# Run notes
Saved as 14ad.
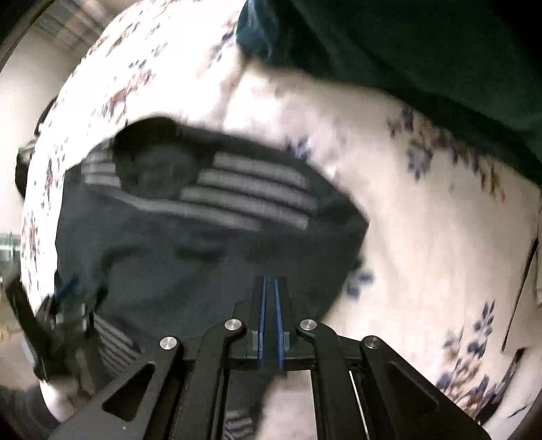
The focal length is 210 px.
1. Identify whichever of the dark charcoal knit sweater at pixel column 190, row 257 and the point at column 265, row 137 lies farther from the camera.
The point at column 265, row 137.
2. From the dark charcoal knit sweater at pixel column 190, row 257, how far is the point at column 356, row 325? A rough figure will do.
About 177 mm.
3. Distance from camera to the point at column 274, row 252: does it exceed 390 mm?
No.
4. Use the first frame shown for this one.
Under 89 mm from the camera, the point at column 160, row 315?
No.
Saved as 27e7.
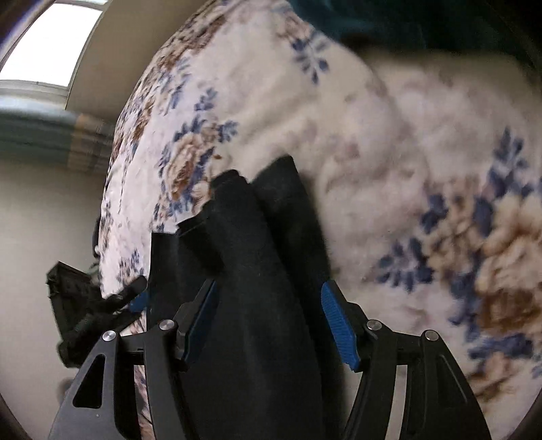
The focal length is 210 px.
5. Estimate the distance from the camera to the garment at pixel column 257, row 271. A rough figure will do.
About 171 mm.
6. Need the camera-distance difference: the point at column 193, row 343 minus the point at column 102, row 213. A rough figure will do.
About -697 mm.
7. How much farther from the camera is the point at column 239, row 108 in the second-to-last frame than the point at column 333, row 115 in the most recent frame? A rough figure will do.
60 mm.
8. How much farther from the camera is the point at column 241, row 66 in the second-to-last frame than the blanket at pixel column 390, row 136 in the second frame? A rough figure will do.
97 mm.
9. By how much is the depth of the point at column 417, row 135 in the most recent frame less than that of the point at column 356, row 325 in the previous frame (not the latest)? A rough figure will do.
61 mm.
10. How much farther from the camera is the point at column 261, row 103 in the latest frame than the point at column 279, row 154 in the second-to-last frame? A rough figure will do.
33 mm.
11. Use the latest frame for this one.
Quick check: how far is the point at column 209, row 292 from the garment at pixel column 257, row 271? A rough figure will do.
About 76 mm.
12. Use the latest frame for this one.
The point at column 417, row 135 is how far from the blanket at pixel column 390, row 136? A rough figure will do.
About 24 mm.
